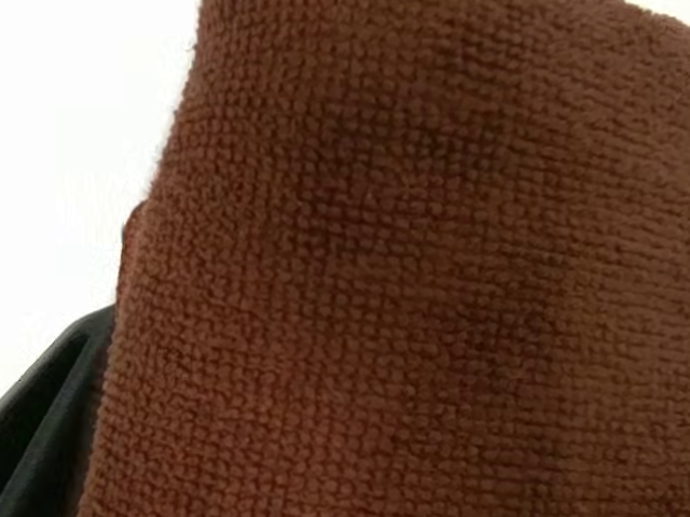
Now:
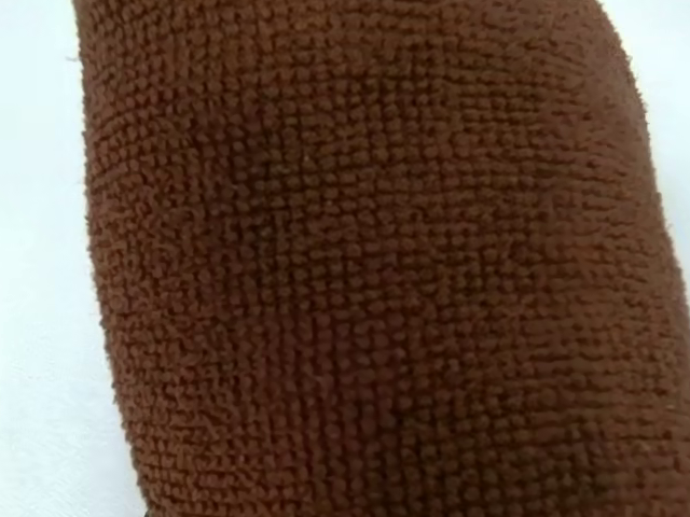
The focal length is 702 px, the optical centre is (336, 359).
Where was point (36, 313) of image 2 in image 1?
hidden
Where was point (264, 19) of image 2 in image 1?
moved
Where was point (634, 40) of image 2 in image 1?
out of view
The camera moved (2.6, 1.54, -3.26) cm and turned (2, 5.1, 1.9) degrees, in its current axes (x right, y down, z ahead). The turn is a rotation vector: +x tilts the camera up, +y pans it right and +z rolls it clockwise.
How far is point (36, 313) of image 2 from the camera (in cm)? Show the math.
In image 1: hidden, so can't triangulate
Depth ≈ 16.3 cm
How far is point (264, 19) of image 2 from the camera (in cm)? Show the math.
In image 1: it moved, so can't triangulate
Depth ≈ 5.4 cm
